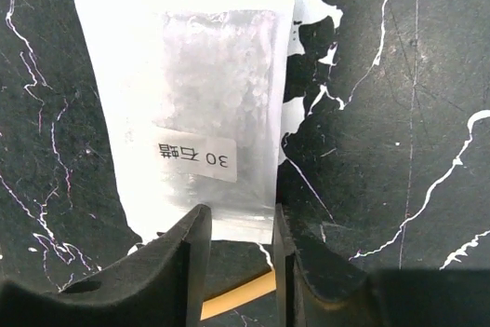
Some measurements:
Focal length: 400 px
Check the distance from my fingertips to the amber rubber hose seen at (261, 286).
45 millimeters.
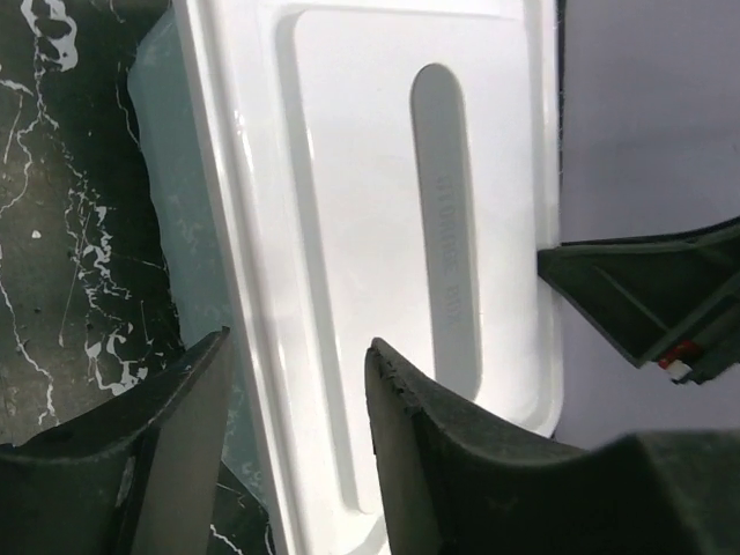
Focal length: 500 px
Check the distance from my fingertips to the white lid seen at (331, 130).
84 millimeters.
